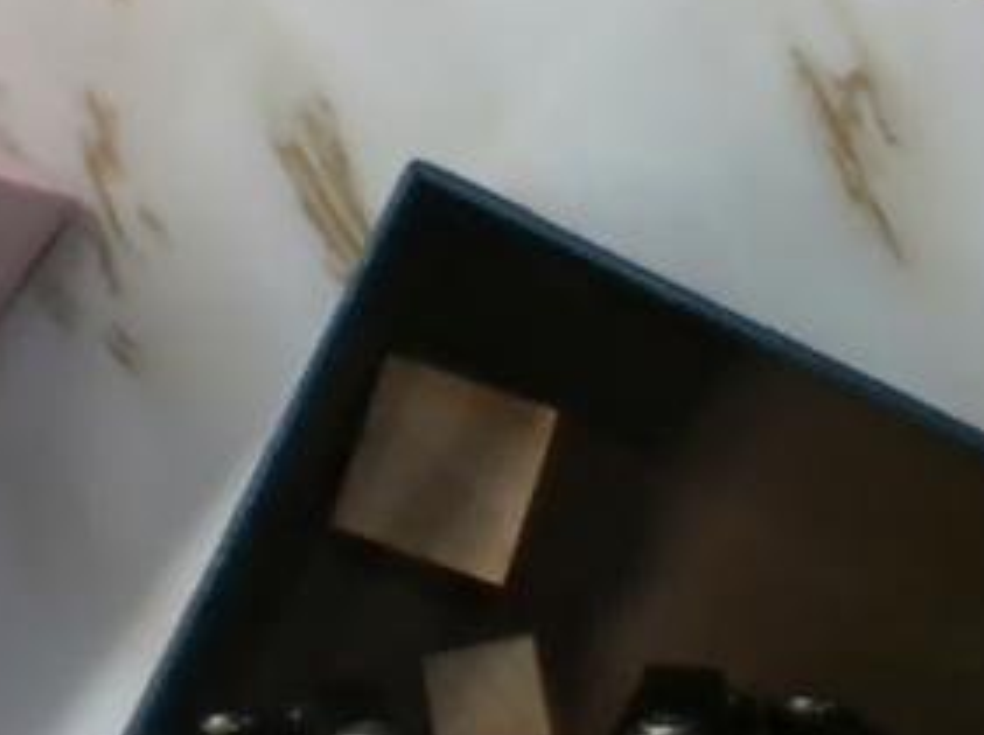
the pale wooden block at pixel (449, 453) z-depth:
10.1 in.
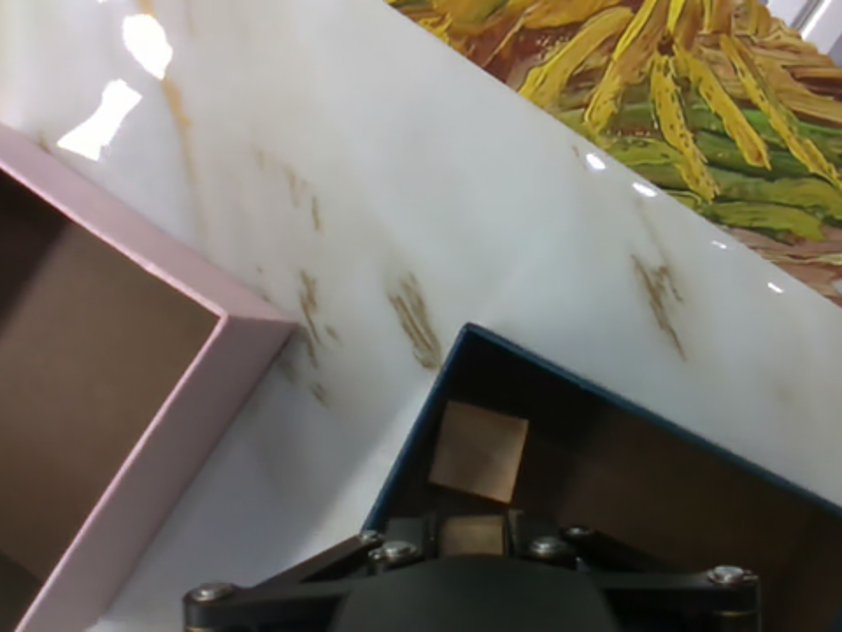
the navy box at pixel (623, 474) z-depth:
12.1 in.
